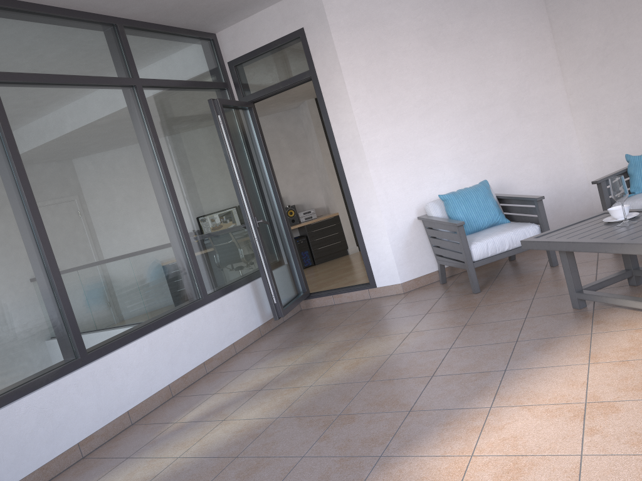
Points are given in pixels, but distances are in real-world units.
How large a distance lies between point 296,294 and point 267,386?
5.98ft

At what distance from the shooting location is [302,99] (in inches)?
357

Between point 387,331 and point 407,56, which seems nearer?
point 387,331

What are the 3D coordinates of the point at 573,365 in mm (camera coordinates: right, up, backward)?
(1235, -610, -2713)

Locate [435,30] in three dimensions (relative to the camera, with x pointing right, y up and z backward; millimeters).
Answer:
(1076, 1979, -5231)

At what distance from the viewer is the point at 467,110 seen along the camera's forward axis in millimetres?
5338

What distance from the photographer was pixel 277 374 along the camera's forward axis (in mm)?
3897

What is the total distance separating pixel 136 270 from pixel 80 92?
1338 millimetres

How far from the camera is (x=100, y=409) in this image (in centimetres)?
354

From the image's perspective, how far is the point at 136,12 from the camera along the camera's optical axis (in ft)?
14.5

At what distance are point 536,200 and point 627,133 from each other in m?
1.38

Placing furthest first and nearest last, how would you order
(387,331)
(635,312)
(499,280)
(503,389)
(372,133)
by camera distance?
(372,133), (499,280), (387,331), (635,312), (503,389)

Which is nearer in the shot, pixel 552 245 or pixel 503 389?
pixel 503 389

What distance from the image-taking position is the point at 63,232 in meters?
3.63

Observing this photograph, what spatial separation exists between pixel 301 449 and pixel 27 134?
2.61 metres

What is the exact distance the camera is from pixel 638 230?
303cm

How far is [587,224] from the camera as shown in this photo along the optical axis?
11.7 feet

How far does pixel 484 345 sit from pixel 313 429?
116cm

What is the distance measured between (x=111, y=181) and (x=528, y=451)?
10.7 ft

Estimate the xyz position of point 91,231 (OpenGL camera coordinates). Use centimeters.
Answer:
(-158, 6, -382)

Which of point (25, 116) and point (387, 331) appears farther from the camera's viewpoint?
point (387, 331)

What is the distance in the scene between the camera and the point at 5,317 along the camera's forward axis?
3204 mm

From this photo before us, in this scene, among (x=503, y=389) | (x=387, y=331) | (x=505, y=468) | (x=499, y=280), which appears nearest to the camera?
(x=505, y=468)
